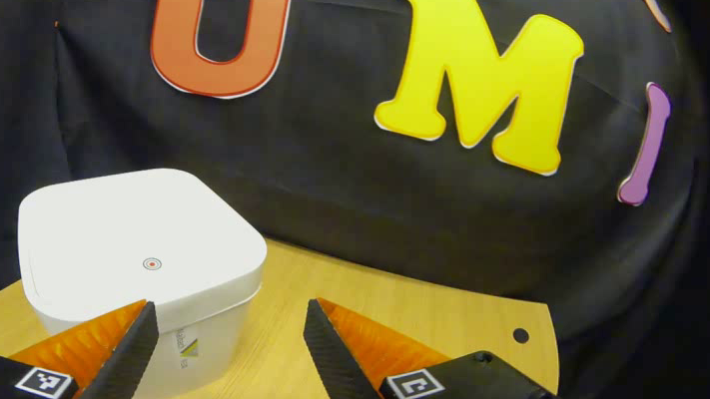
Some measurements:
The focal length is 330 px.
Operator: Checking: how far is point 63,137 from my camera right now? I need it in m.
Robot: approximately 0.510 m
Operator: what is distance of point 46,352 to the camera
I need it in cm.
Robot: approximately 5.7 cm
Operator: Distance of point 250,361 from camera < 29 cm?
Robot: no
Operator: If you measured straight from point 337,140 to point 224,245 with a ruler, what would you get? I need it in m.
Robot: approximately 0.314 m
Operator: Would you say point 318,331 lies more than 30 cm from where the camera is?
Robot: no
